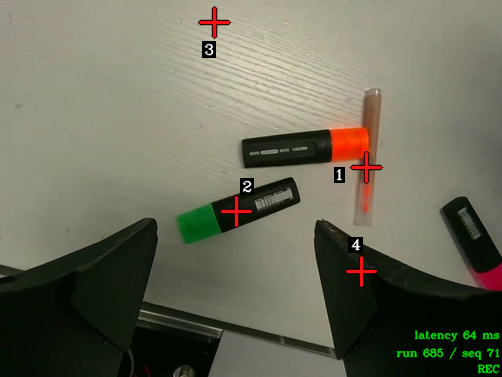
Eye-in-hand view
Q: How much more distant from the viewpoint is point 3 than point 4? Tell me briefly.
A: Point 3 sits 15.6 cm further back.
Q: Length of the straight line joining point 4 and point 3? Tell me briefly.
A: Somewhere around 22.8 cm.
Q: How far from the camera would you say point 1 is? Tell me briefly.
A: 26.7 cm or so.
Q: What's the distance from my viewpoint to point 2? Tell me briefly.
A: Close to 25.4 cm.
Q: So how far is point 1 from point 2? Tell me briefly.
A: Close to 12.0 cm.
